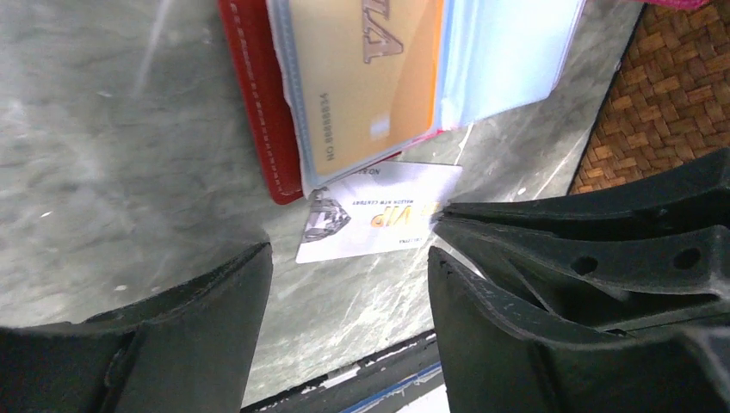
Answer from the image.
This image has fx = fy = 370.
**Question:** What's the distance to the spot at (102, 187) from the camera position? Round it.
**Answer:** About 10 cm.

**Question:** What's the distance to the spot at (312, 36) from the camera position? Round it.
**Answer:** About 10 cm.

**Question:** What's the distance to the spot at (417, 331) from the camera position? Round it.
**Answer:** About 30 cm.

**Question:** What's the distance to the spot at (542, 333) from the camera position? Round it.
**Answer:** About 7 cm.

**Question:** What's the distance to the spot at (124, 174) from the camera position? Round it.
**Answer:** About 11 cm.

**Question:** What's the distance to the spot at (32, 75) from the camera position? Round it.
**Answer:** About 8 cm.

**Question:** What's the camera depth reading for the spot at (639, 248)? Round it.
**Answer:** The camera is 13 cm from the spot at (639, 248).

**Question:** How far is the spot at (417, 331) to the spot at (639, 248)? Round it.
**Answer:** The distance is about 20 cm.

